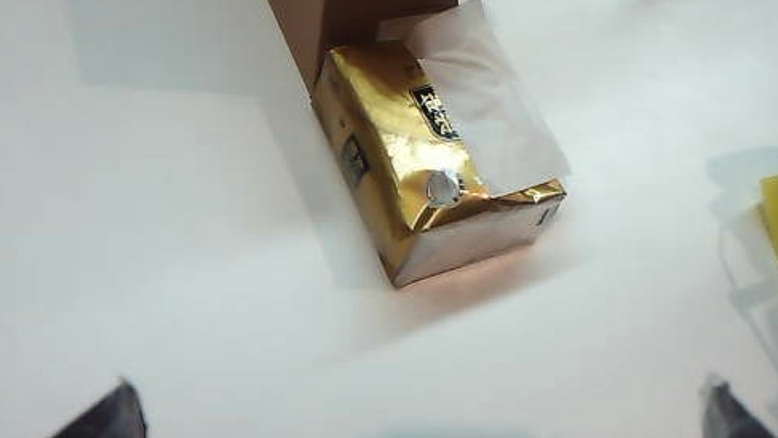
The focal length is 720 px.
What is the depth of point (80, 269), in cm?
36.3
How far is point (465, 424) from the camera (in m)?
0.37
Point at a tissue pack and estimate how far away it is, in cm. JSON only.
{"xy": [433, 216], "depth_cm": 37.6}
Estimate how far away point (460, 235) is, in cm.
39.8
